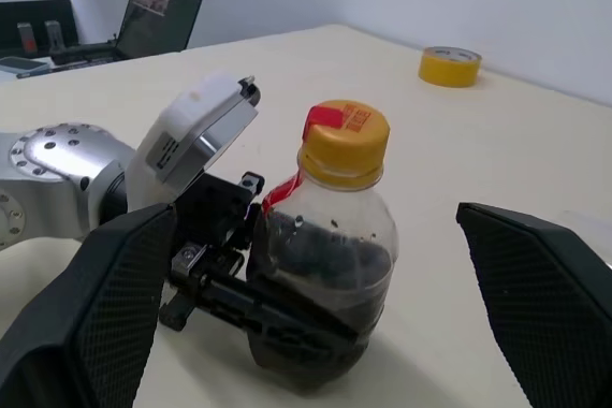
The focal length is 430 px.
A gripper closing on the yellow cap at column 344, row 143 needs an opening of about 0.03m.
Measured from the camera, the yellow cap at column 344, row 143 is 0.15m away.
